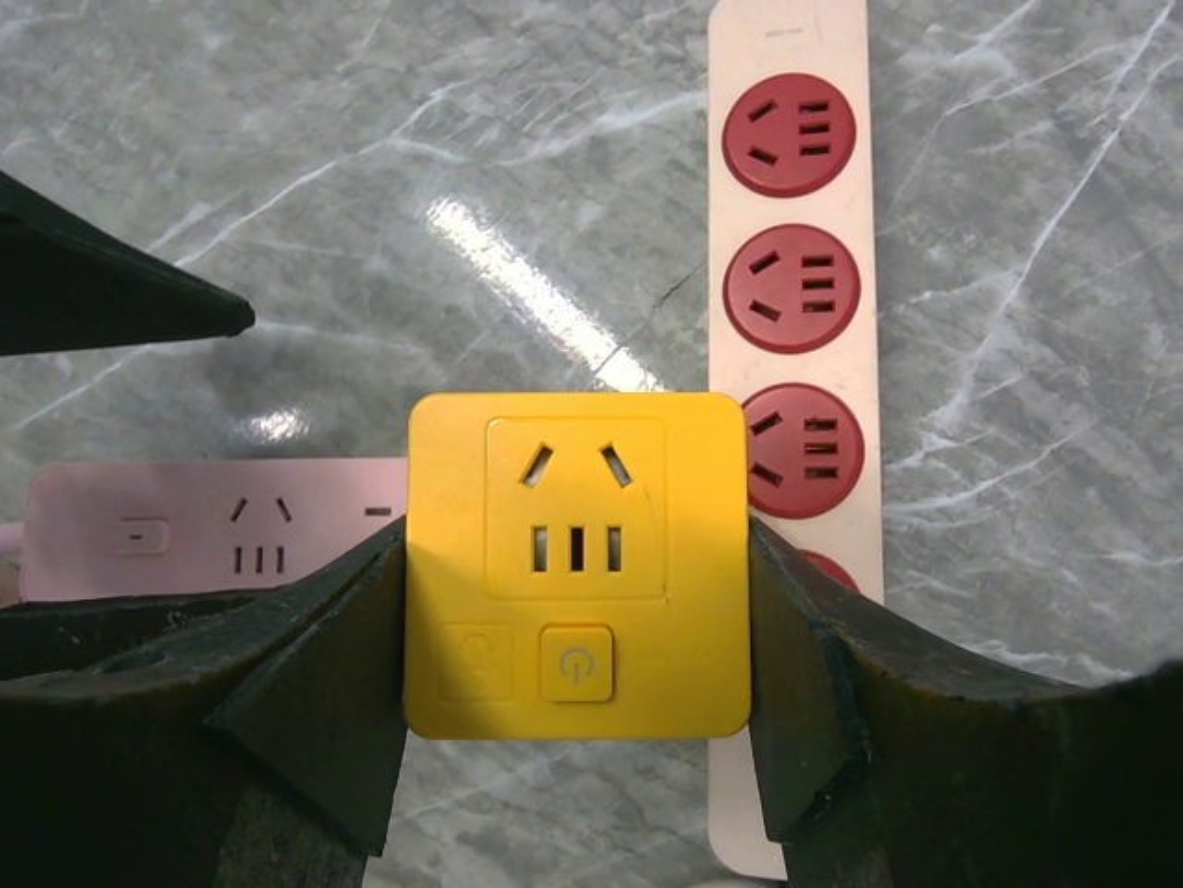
<question>If this photo were printed as a transparency, would the pink power strip @ (113,528) appear on the left or right when viewed face-up?</question>
<answer>Left.</answer>
<question>To keep the pink power strip @ (113,528) from colliding with the yellow plug @ (577,522), which sideways direction in the image should it not be moved, right or left?</question>
<answer>Right.</answer>
